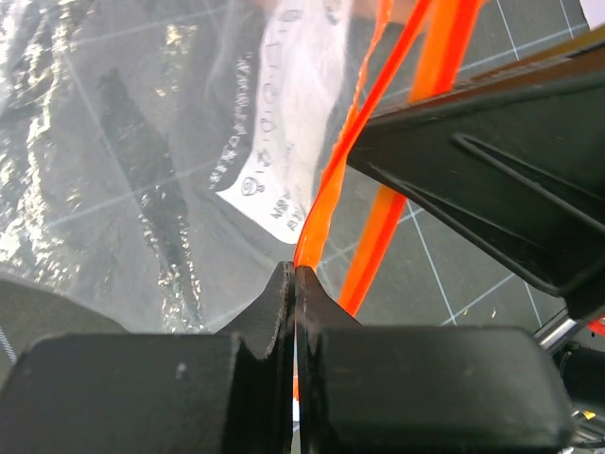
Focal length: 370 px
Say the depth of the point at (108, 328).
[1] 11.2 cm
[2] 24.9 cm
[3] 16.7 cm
[2] 24.9 cm
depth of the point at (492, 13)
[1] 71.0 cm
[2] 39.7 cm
[2] 39.7 cm
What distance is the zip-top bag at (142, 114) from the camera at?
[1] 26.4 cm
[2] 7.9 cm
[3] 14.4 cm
[1] 26.4 cm
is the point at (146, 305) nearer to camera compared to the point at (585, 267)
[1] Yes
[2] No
[2] No
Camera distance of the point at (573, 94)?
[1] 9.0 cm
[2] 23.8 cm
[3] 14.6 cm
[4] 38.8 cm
[1] 9.0 cm
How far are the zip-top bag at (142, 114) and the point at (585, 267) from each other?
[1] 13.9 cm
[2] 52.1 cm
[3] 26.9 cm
[3] 26.9 cm
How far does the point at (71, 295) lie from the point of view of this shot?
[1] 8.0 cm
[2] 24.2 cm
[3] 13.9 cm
[2] 24.2 cm
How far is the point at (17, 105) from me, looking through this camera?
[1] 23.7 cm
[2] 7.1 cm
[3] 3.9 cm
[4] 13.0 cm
[1] 23.7 cm
